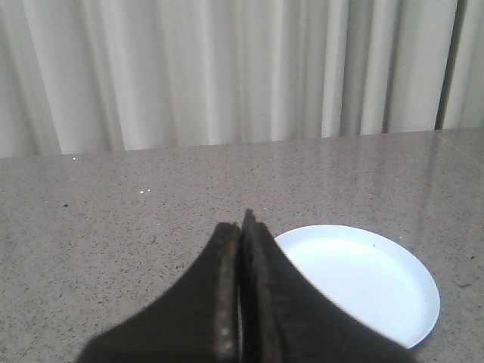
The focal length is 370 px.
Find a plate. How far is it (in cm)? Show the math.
Pixel: (365, 272)
Edges: (297, 228), (436, 321)
Apparent size = sqrt((436 - 297)**2 + (321 - 228)**2) = 167 px
Real size ~ 17.6 cm
Depth = focal length * real size / apparent size = 370 * 17.6 / 167 = 39.0 cm
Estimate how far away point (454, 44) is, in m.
0.73
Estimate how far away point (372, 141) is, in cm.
75.0
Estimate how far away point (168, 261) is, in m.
0.45
